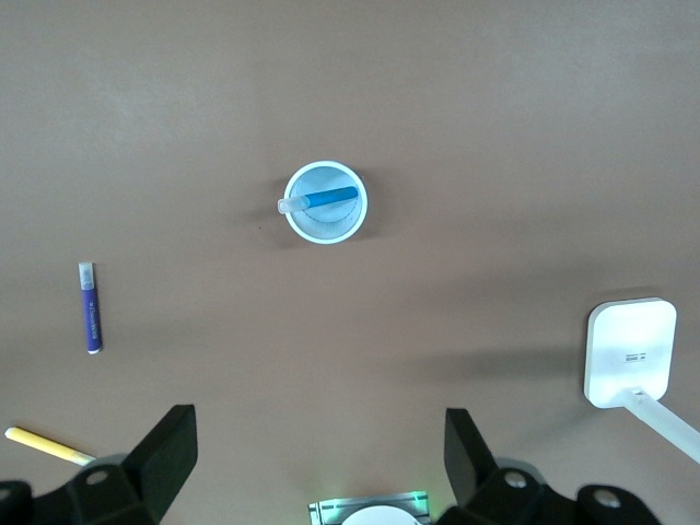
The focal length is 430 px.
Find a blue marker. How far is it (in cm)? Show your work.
Pixel: (91, 308)
Opposite edges: (86, 263), (95, 352)
Size in pixels = √((95 - 86)² + (352 - 263)²) = 89 px
Real size ≈ 12.9 cm
Depth = focal length × real size / size in pixels = 430 × 12.9 / 89 = 62.3 cm
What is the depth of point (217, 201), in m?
0.549
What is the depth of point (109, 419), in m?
0.634
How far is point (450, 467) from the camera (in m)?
0.139
